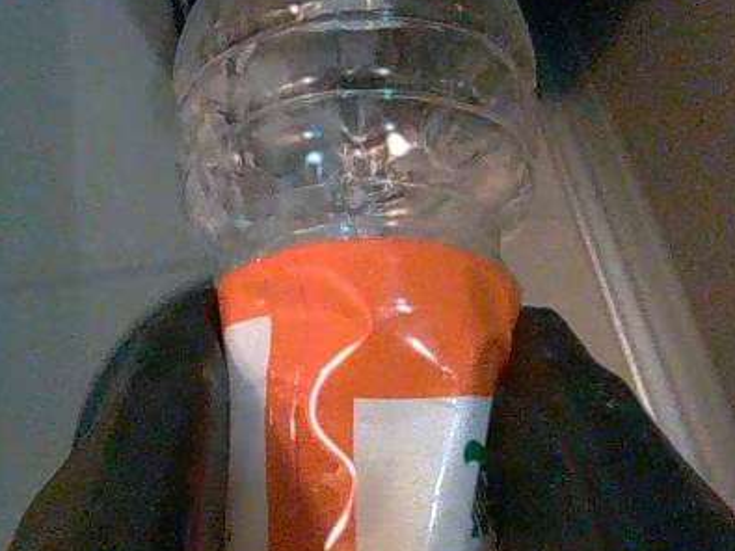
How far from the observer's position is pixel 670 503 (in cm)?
6.7

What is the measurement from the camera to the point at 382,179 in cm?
8.9

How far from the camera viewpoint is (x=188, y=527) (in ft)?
0.210

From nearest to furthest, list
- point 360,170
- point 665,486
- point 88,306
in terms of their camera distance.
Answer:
point 665,486
point 360,170
point 88,306

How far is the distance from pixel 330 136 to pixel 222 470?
0.040 m

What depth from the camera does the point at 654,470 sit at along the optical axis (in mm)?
69

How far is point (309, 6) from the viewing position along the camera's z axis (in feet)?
0.306

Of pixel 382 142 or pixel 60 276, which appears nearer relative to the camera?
pixel 382 142

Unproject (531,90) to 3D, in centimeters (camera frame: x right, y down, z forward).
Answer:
(2.2, -2.5, 10.4)

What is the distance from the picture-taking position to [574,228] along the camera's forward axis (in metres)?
0.794

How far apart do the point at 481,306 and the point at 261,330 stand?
2.5cm

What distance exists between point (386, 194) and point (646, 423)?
37mm

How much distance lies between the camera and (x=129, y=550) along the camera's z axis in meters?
0.059

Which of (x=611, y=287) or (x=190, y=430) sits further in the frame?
(x=611, y=287)

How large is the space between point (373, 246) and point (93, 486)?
1.50 inches

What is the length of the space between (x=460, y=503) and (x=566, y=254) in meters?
0.727

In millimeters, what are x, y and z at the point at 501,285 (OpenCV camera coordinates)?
(15, 1, 90)

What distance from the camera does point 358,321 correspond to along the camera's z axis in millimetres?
81

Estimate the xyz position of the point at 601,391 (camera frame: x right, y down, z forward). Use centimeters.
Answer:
(2.3, 1.2, 7.8)

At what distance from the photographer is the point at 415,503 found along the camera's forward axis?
0.259ft

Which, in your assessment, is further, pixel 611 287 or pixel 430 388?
pixel 611 287

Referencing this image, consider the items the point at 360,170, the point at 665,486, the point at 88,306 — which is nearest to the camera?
the point at 665,486

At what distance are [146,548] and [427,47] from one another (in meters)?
0.065
